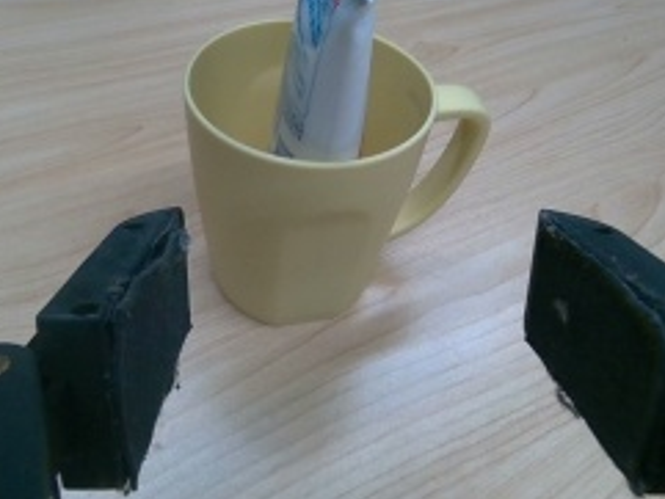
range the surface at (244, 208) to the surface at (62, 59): 23.7cm
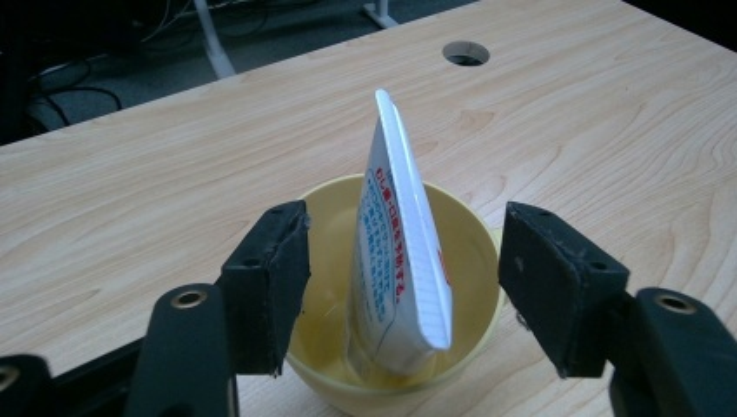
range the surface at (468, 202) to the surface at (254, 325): 22.7cm
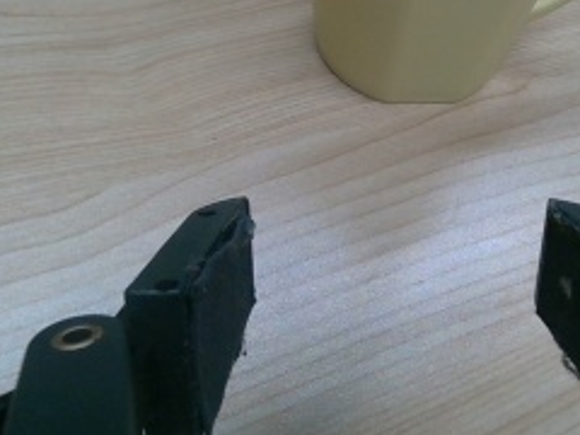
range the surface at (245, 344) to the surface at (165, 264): 6.5cm
